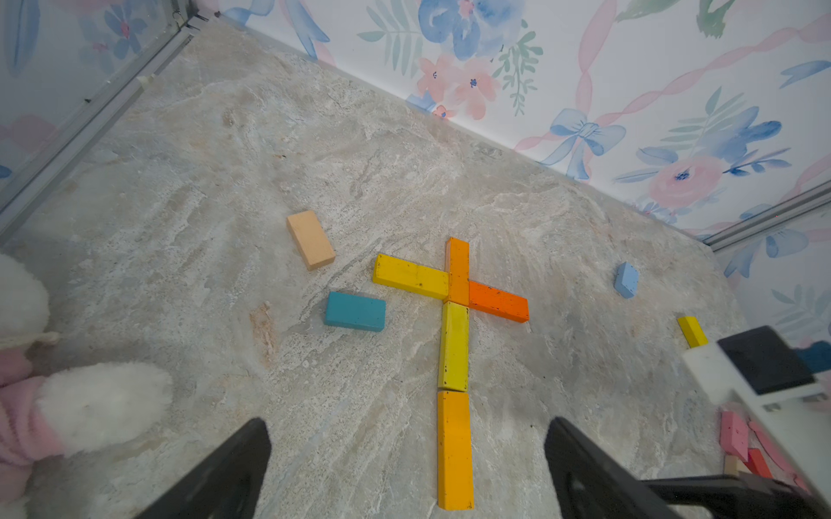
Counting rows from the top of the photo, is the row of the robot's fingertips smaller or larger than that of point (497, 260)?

Larger

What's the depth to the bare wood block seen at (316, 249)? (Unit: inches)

Approx. 12.0 inches

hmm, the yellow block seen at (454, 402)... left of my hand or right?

Right

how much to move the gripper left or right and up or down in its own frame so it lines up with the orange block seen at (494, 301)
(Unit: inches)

Right by 4.2 inches, then down by 4.6 inches

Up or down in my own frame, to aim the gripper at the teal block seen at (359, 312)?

Down

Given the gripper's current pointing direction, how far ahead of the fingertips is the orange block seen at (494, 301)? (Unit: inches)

Approx. 9.5 inches

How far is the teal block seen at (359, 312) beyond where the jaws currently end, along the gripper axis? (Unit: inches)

Approx. 7.0 inches

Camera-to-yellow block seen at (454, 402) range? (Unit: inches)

Approx. 11.4 inches

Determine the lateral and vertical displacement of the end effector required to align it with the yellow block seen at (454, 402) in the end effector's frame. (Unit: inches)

Right by 1.8 inches, then down by 6.3 inches

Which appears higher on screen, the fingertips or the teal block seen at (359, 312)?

The teal block seen at (359, 312)

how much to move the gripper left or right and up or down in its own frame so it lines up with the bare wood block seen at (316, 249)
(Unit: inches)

Left by 3.9 inches, then down by 1.5 inches

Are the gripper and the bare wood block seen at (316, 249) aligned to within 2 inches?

No

